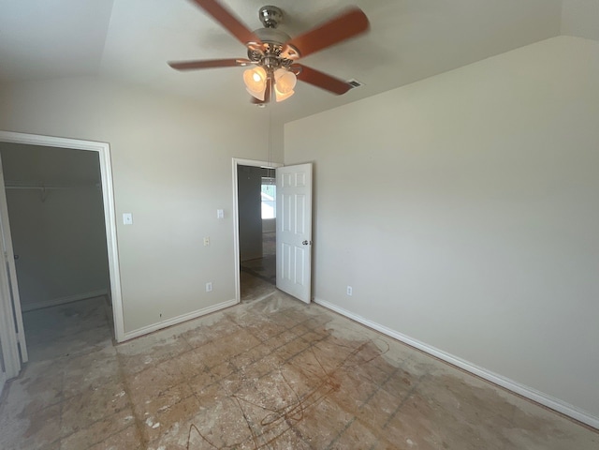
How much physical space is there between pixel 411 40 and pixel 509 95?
901 mm

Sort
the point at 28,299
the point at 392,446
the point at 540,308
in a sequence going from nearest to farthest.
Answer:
the point at 392,446, the point at 540,308, the point at 28,299

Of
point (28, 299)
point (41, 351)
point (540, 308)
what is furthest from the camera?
point (28, 299)

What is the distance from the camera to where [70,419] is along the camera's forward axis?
1.68 m

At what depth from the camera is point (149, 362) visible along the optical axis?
7.43 ft

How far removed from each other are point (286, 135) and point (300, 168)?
2.58 ft

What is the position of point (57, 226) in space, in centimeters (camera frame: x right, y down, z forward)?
(-338, 2, 333)

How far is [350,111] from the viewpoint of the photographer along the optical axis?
9.46ft

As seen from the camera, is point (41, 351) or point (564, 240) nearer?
point (564, 240)

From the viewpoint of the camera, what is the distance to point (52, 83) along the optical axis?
2051mm

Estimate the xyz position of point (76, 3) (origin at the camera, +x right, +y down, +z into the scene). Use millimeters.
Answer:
(-1177, -1167, 1258)

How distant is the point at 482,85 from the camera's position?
1951 mm

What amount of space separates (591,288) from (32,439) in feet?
12.6

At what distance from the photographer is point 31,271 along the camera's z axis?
3.19 meters

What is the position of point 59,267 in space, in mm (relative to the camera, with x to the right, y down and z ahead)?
(-3401, 603, 3379)

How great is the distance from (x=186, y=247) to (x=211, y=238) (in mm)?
320

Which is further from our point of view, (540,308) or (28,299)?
(28,299)

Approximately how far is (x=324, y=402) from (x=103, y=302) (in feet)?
11.4

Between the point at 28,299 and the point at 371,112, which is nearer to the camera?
the point at 371,112

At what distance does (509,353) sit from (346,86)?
2481mm

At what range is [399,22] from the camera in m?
1.48

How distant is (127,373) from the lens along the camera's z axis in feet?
6.93

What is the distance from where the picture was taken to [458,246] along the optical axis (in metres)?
2.18
